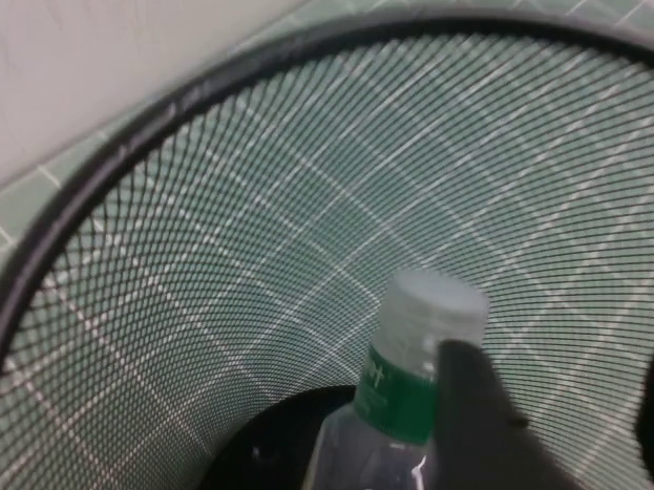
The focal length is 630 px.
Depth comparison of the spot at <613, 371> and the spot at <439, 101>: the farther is the spot at <439, 101>.
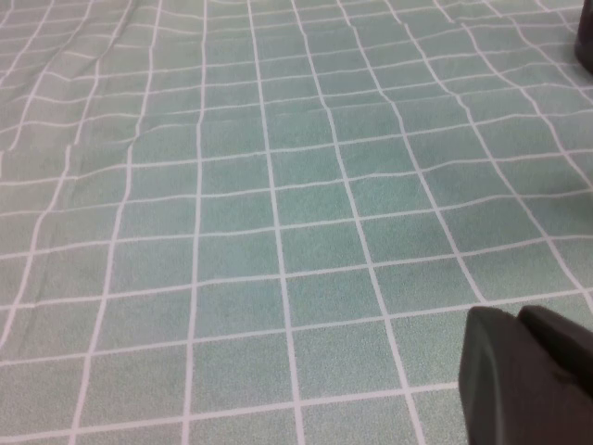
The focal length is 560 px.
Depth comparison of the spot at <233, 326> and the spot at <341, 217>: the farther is the spot at <341, 217>.
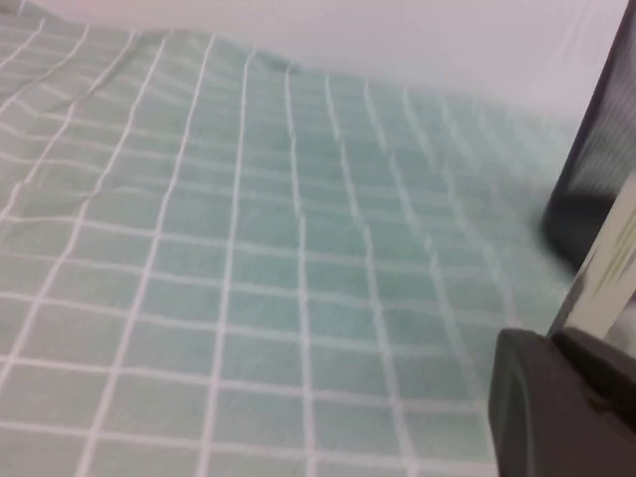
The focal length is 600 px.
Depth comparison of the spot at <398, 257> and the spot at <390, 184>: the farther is the spot at <390, 184>.
